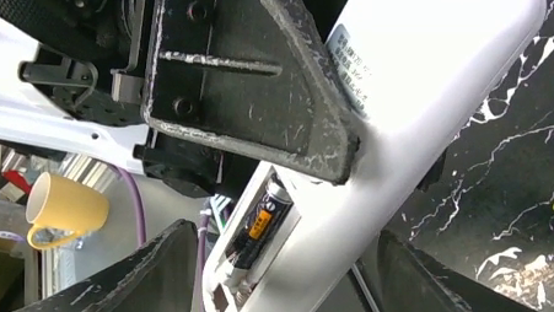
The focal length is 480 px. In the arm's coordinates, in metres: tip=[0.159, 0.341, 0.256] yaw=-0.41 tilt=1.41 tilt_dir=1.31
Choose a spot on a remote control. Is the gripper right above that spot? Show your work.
Remote control: pixel (431, 43)
Going straight down, the gripper lands at: (282, 244)
Error right in the picture ≈ 0.068 m
Error up in the picture ≈ 0.020 m
Picture right, in the arm's axes = (cos(yaw), sin(yaw)) = (cos(-0.41), sin(-0.41)) = (0.917, -0.399)
Picture up, in the arm's axes = (-sin(yaw), cos(yaw)) = (0.399, 0.917)
Move = error right · picture right + error up · picture up = 0.068 · (0.917, -0.399) + 0.020 · (0.399, 0.917) = (0.070, -0.009) m
New position = tip + move = (0.159, 0.341) + (0.070, -0.009) = (0.229, 0.332) m
Distance to move = √(0.070² + (-0.009)²) = 0.071 m
Lined up (within 0.02 m)? 0.071 ≥ 0.02, so no
